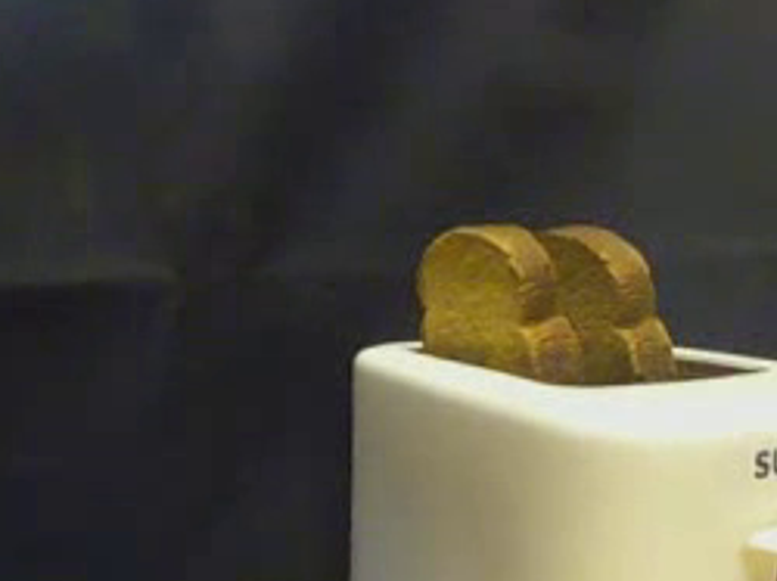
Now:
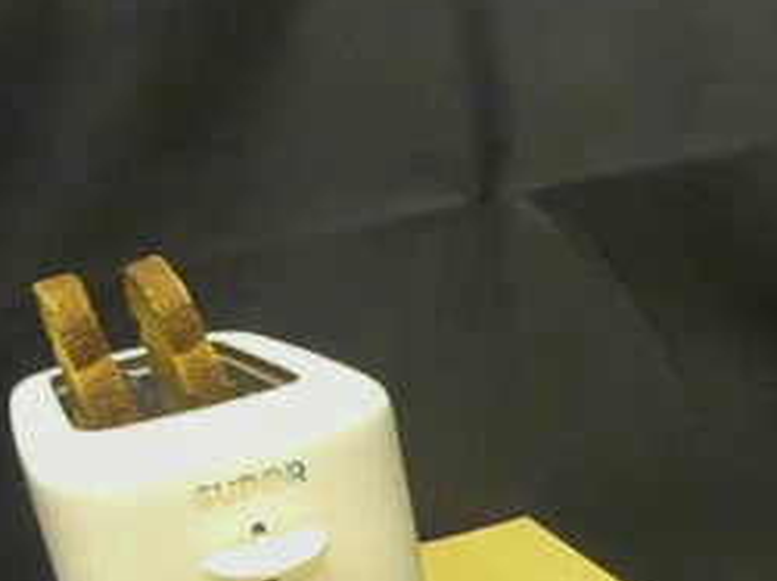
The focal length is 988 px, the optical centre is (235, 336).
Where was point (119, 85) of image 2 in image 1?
[493, 58]
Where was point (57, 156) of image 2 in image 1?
[415, 119]
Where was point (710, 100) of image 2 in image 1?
out of view
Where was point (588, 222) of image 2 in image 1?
out of view
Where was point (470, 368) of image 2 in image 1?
hidden
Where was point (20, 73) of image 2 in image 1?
[397, 21]
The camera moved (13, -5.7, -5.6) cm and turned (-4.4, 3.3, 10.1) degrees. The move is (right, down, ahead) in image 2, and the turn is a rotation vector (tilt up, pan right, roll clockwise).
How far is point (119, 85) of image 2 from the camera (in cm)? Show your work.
Same point in image 1: (493, 58)
Lens distortion: too large to triangulate
Estimated depth ≈ 50.4 cm
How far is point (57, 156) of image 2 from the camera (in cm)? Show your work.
Same point in image 1: (415, 119)
Lens distortion: too large to triangulate
Estimated depth ≈ 50.1 cm
